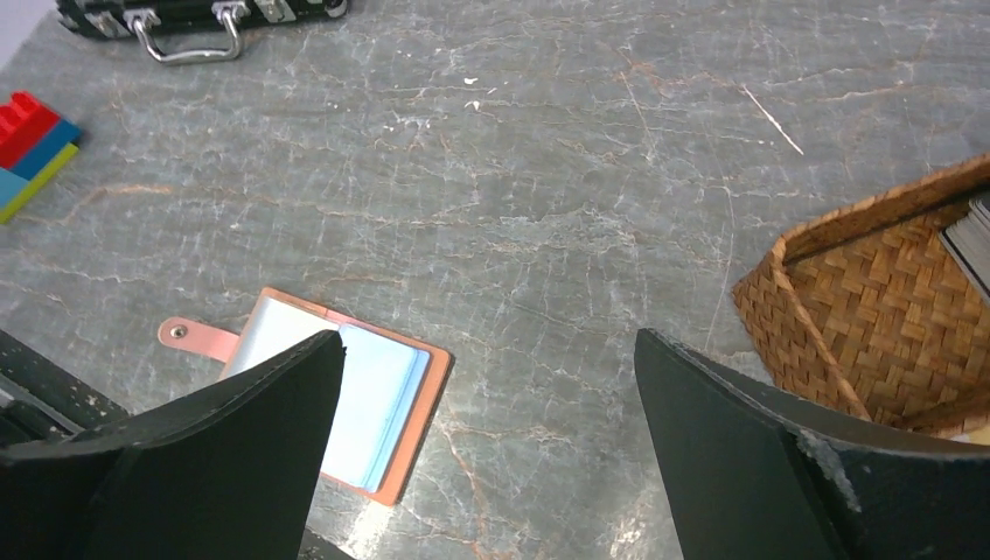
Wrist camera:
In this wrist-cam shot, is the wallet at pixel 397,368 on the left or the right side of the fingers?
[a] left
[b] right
a
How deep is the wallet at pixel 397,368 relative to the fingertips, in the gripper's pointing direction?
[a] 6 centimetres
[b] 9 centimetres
b
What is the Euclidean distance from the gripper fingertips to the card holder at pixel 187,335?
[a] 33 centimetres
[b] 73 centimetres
a
